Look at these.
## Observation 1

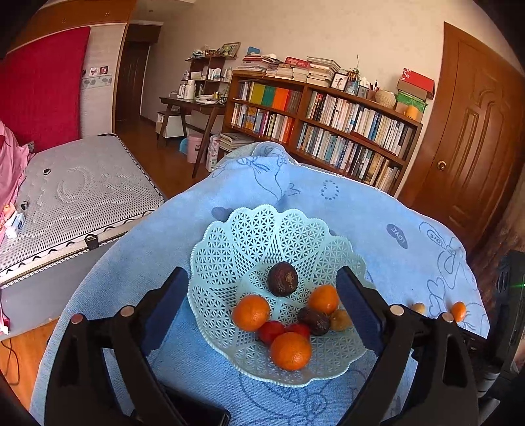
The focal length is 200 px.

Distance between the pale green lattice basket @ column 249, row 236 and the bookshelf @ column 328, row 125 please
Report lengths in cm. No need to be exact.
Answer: 128
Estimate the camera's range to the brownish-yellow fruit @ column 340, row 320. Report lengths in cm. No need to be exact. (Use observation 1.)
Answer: 19
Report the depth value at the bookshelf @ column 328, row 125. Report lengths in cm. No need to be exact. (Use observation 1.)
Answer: 125
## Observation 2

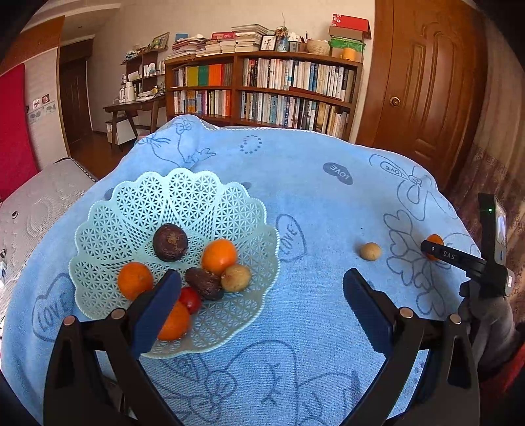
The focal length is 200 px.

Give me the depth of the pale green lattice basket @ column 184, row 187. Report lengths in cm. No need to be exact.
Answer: 25
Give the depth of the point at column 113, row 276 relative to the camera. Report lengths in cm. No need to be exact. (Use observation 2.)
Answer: 17
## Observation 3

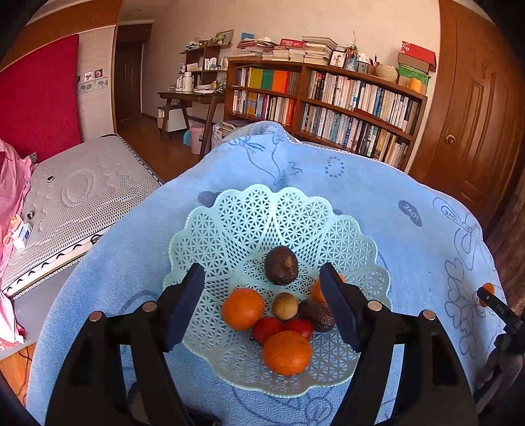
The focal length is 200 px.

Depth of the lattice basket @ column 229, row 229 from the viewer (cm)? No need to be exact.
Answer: 22
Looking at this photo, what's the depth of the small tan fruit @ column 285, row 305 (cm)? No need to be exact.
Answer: 17
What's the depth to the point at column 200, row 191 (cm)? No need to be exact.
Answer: 23
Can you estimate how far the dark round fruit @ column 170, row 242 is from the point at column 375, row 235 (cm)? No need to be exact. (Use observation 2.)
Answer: 28
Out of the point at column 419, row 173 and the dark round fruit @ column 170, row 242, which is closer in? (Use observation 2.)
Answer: dark round fruit @ column 170, row 242
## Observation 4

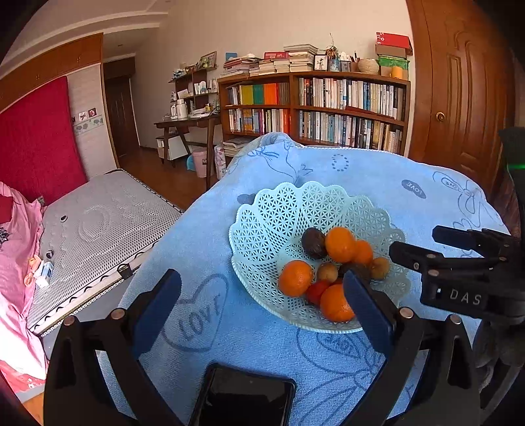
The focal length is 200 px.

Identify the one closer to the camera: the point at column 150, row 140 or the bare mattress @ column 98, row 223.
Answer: bare mattress @ column 98, row 223
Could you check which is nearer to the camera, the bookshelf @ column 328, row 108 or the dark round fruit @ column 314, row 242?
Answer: dark round fruit
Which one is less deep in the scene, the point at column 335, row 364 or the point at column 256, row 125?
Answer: point at column 335, row 364
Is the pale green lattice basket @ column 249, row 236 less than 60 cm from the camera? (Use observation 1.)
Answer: yes
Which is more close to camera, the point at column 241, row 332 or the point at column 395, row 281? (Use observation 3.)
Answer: point at column 241, row 332
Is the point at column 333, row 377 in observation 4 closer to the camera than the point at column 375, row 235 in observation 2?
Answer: yes
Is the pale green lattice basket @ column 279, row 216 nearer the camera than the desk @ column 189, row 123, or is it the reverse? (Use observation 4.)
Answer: pale green lattice basket
